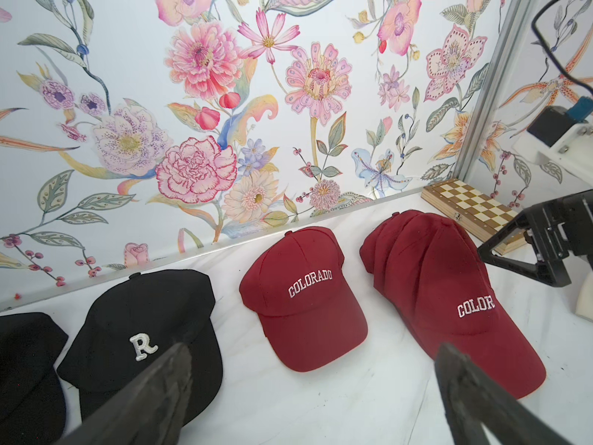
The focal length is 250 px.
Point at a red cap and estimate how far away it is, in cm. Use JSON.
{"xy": [295, 289], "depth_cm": 38.7}
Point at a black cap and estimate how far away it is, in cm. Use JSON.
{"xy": [19, 390], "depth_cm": 31.9}
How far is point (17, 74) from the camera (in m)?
0.34
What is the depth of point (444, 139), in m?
0.73
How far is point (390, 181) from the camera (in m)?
0.73
